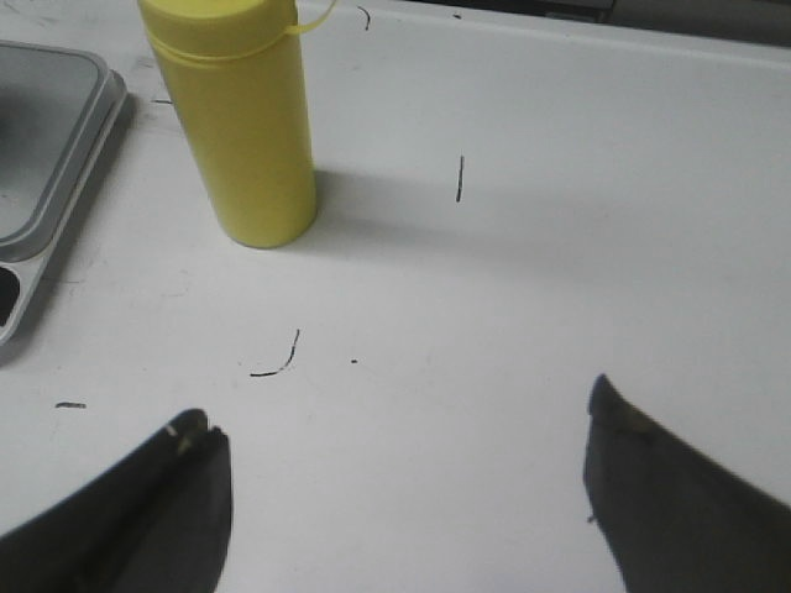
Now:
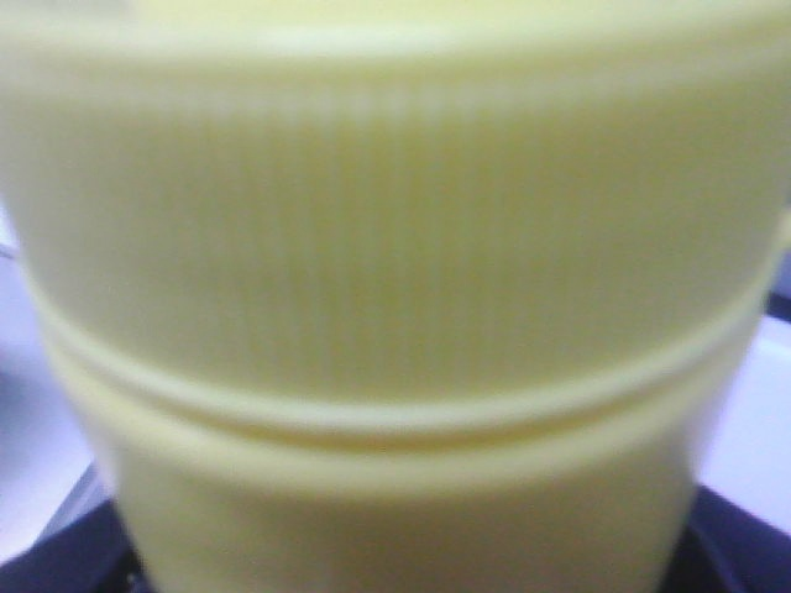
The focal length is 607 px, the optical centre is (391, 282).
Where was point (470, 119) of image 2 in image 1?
out of view
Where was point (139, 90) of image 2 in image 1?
out of view
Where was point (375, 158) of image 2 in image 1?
out of view
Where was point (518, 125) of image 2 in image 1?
out of view
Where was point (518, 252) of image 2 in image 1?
out of view
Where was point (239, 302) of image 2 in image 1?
out of view
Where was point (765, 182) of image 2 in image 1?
out of view
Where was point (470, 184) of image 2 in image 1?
out of view
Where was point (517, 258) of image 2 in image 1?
out of view
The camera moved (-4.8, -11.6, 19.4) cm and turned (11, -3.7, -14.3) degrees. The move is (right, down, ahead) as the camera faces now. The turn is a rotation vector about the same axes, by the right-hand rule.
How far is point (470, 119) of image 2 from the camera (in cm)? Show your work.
In image 1: out of view, so can't triangulate
Estimated depth ≈ 14.3 cm
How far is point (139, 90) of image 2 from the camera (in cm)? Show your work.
In image 1: out of view, so can't triangulate
Estimated depth ≈ 15.1 cm
